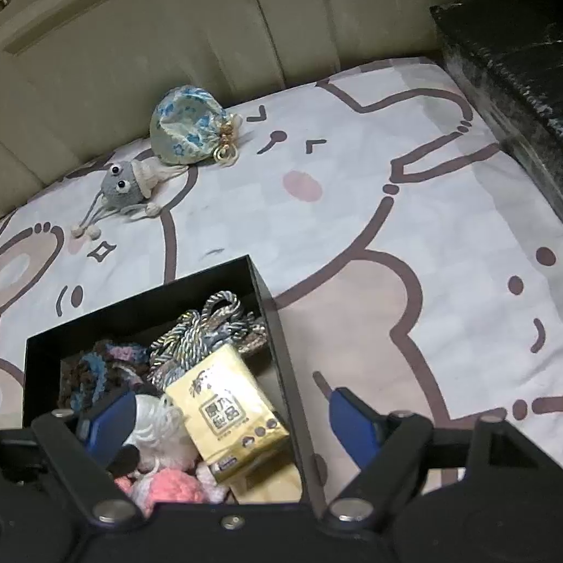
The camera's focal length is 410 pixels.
- the yellow tissue pack at (234, 429)_width: 51 mm
- measured depth of the yellow tissue pack at (234, 429): 226 mm
- the yellow tissue pack at (234, 429)–the bedsheet at (425, 279) distance: 178 mm
- depth to the bedsheet at (425, 279): 283 mm
